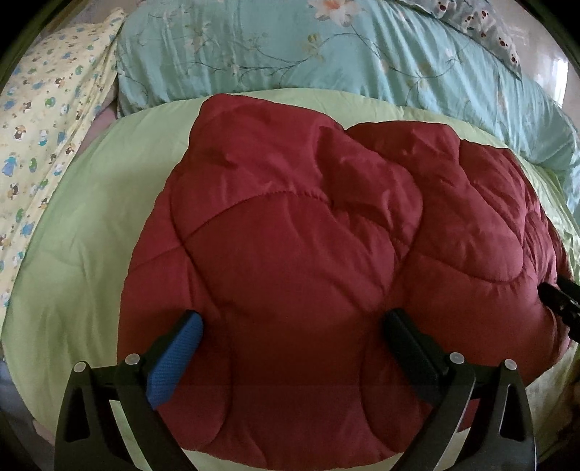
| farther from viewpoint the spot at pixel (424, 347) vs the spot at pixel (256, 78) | The spot at pixel (256, 78) |
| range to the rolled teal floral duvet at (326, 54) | 15.8 inches |
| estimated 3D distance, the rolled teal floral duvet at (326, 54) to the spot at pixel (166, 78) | 17.8 inches |
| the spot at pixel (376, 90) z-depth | 17.6 inches |
